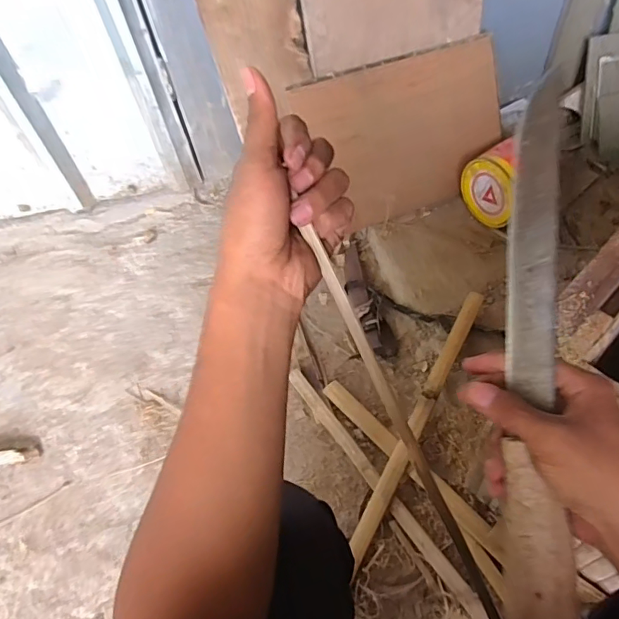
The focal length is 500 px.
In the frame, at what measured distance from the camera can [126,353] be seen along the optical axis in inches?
42.79

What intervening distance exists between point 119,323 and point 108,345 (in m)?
0.06

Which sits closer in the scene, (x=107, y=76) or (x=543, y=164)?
(x=543, y=164)

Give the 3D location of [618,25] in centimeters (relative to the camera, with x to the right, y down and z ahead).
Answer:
(71.6, -63.2, 115.7)

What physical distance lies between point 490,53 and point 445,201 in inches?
12.26

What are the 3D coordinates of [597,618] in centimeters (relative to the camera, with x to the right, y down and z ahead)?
(22.8, 24.3, 32.5)

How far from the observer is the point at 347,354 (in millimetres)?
1010

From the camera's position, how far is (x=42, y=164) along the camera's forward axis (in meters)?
1.25

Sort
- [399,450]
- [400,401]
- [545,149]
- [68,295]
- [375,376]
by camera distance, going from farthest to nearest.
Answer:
1. [68,295]
2. [400,401]
3. [399,450]
4. [375,376]
5. [545,149]

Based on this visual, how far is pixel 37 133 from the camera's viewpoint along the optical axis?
120.3 cm

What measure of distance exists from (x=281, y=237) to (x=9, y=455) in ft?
2.83

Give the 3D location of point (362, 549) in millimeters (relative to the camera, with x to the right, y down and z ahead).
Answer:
(92, 400, 759)

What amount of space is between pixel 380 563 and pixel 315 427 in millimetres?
278

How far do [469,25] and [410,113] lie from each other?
221mm

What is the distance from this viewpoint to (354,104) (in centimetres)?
107.8

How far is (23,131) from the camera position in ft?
3.92

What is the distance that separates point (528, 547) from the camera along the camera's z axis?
0.914ft

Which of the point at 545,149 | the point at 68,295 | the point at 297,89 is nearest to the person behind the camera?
the point at 545,149

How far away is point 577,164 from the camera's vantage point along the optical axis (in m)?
1.26

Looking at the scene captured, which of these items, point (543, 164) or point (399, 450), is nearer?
point (543, 164)

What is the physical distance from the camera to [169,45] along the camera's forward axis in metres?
1.13

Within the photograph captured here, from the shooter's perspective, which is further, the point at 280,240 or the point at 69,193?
the point at 69,193

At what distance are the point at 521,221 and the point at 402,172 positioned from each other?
0.85 metres
